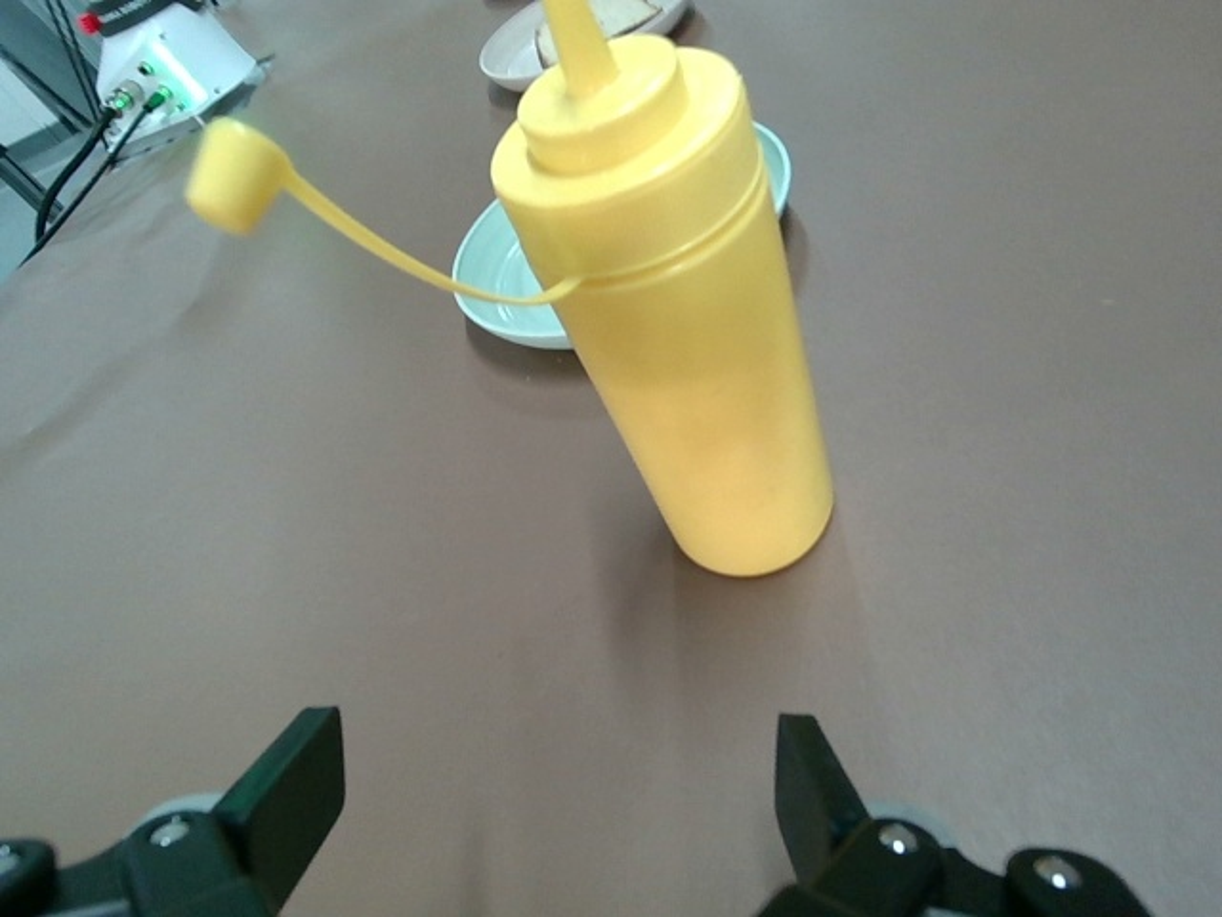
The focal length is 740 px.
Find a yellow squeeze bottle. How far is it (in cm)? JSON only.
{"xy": [631, 176], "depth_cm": 14.4}
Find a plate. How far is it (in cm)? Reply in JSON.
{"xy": [489, 262], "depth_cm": 45.1}
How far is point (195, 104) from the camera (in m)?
0.950
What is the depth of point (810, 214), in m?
0.394
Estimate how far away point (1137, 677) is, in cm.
20.9
